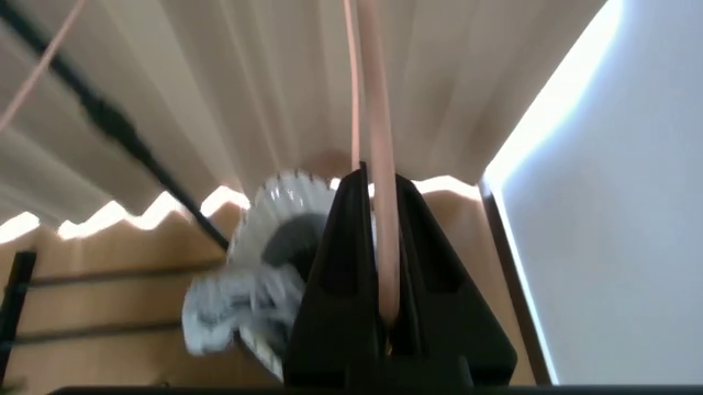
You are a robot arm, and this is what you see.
**How much distance lies between the surface at (448, 167) and the surface at (247, 18), point to point?
A. 791 mm
B. 413 mm**
A

**Work out how far the surface at (335, 26) is from the surface at (144, 106).
A. 272 mm
B. 181 mm
C. 411 mm
D. 120 mm**
C

**What distance is the surface at (247, 18) from the camera at?
A. 1145 mm
B. 596 mm**
B

**Work out how far the surface at (335, 26) is from the camera's viewpoint.
A. 920 mm
B. 468 mm
C. 1290 mm
D. 656 mm**
D

**Give the 3D distance separating the surface at (673, 267) and the surface at (426, 179).
A. 263 mm
B. 443 mm
C. 746 mm**
C

**How far from the camera would you say the surface at (448, 167) is?
A. 1179 mm
B. 596 mm
C. 2333 mm**
A

